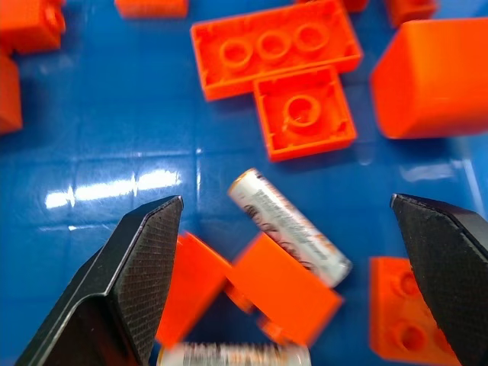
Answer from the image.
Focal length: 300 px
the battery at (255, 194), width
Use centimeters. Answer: about 1.4 centimeters
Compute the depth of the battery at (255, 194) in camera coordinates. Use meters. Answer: about 0.114 meters
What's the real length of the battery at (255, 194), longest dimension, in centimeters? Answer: about 5.2 centimeters
